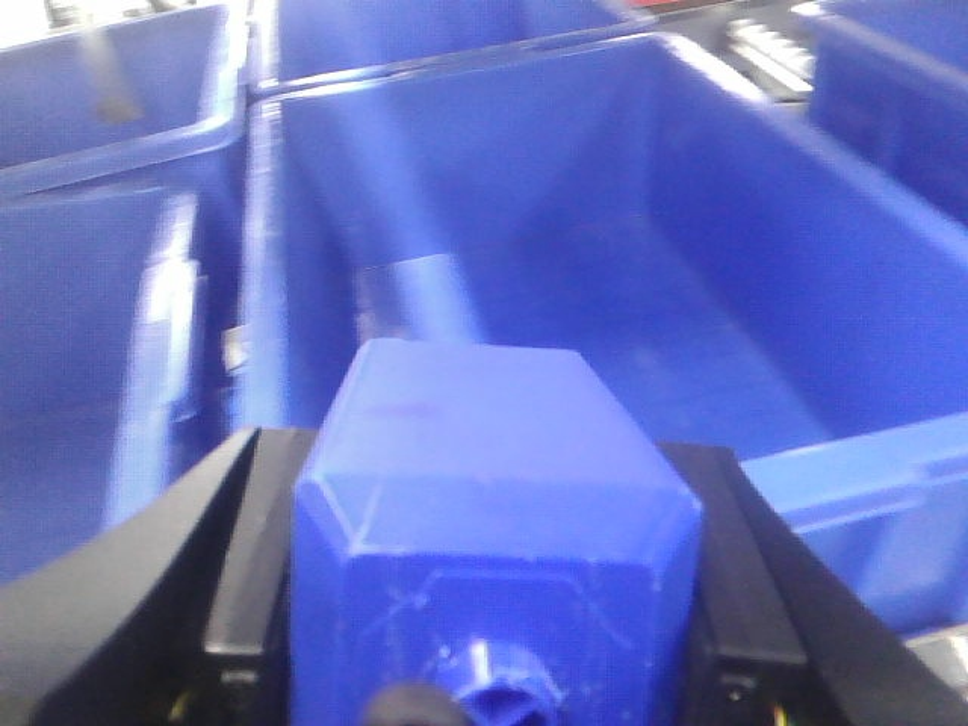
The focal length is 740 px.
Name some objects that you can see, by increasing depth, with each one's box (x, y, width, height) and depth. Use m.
blue plastic bin: [0, 188, 203, 394]; 0.541 m
blue plastic bin: [806, 0, 162, 222]; 0.552 m
blue plastic bin: [236, 35, 732, 423]; 0.564 m
blue plastic bin: [0, 2, 247, 326]; 0.781 m

